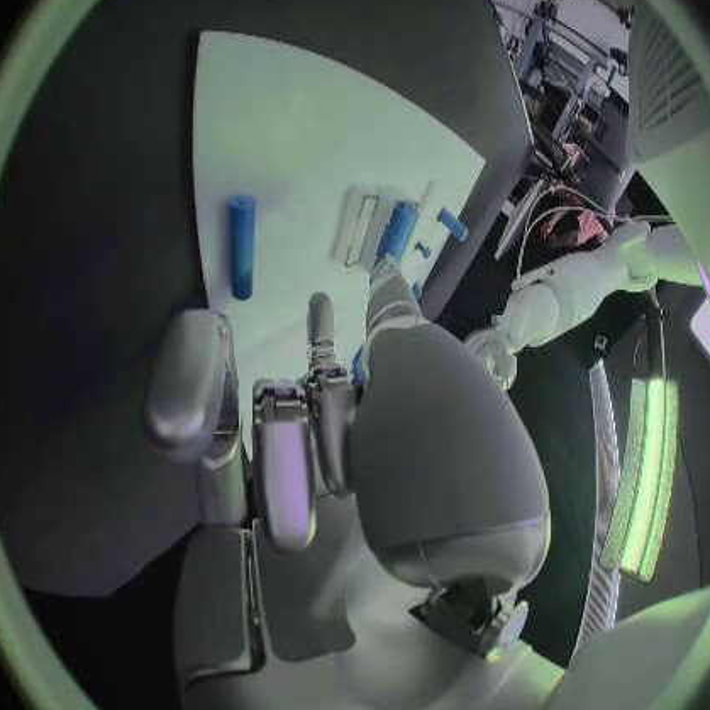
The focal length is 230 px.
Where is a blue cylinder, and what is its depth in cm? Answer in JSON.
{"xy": [243, 209], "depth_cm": 9.4}
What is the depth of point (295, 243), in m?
0.153
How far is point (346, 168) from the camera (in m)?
0.142
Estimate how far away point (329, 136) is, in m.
0.116
